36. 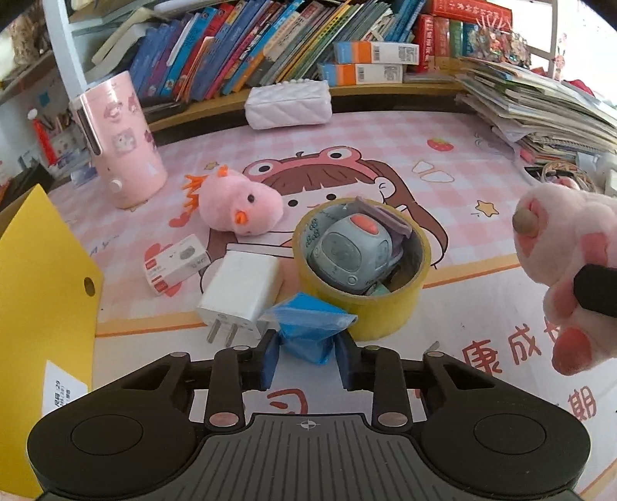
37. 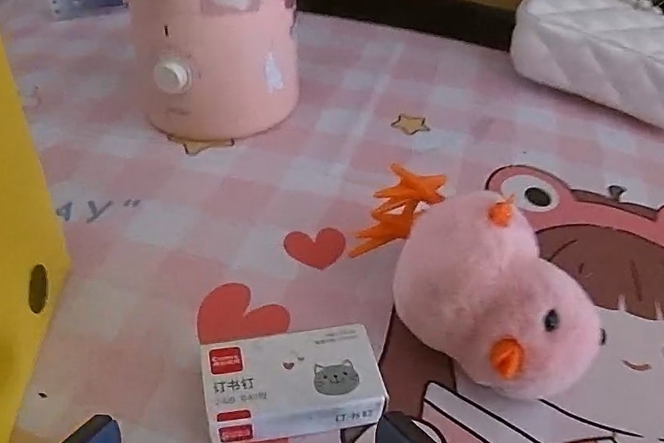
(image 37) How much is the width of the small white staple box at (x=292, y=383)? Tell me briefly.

Looks like 32 mm.

